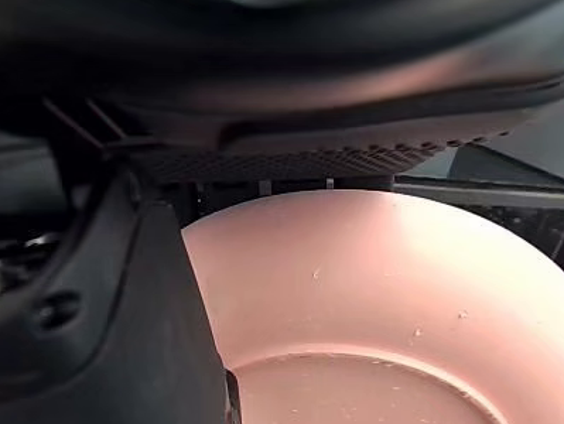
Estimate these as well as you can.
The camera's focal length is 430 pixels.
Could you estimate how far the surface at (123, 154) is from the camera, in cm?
Roughly 6.5cm
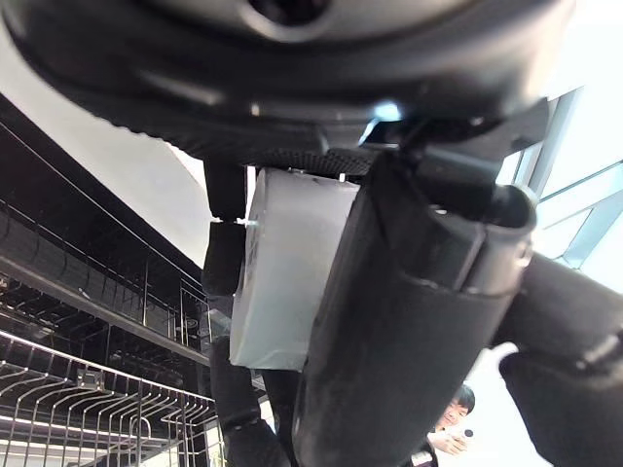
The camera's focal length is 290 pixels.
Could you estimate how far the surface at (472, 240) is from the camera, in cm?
Roughly 4.5cm
